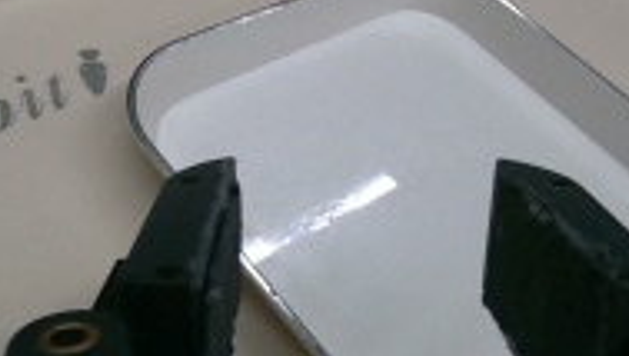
Question: How far does the spot at pixel (291, 31) lie from the point of view of this shot?
[a] 5 in
[b] 10 in
[c] 7 in
[d] 4 in
Answer: [b] 10 in

Question: How far is the spot at pixel (4, 81) from me, looking through this camera?
[a] 6 in
[b] 9 in
Answer: [b] 9 in

Question: I'd like to know the distance between the spot at pixel (367, 191) and the spot at pixel (4, 81).
[a] 9 in
[b] 31 in
[c] 5 in
[d] 17 in
Answer: [c] 5 in

Question: Order the spot at pixel (457, 104) and the spot at pixel (154, 171) by distance to the camera: which is closest?
[a] the spot at pixel (154, 171)
[b] the spot at pixel (457, 104)
Answer: [a] the spot at pixel (154, 171)

Question: distance the spot at pixel (587, 178) and the spot at pixel (457, 104)
[a] 1 in
[b] 2 in
Answer: [b] 2 in

Question: What's the distance to the spot at pixel (314, 291) from the camera position?
[a] 20 in
[b] 12 in
[c] 8 in
Answer: [c] 8 in

